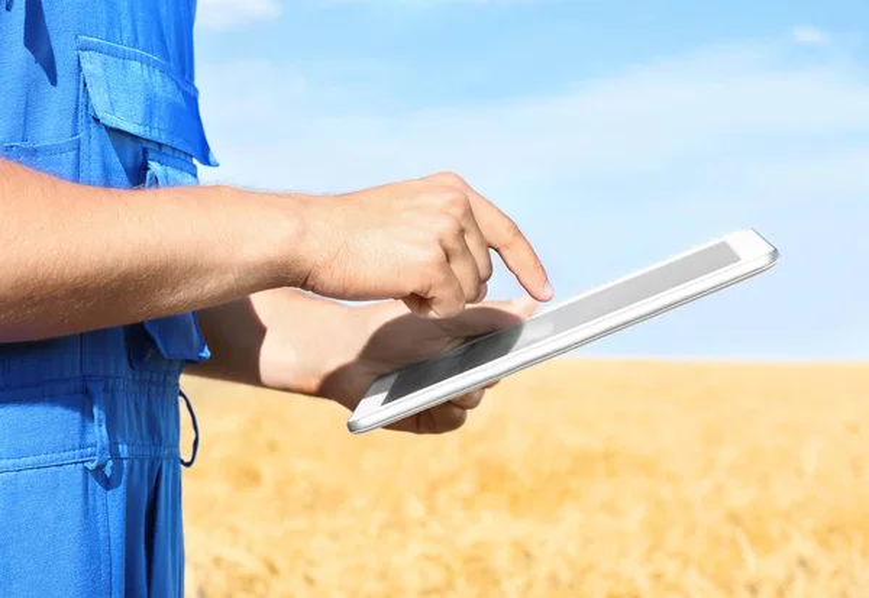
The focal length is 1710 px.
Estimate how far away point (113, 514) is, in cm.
89.4
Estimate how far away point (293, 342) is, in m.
1.051
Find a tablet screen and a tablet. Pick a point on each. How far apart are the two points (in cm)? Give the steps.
Tablet screen: at (562, 320), depth ≈ 89.1 cm
Tablet: at (562, 327), depth ≈ 86.7 cm
Offset across the image ≈ 0.4 cm
Depth offset = 89.1 - 86.7 = 2.4 cm
Straight-line distance = √(offset across the image² + depth offset²) = √(0.4² + 2.4²) = 2.4 cm
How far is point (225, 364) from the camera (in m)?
1.091
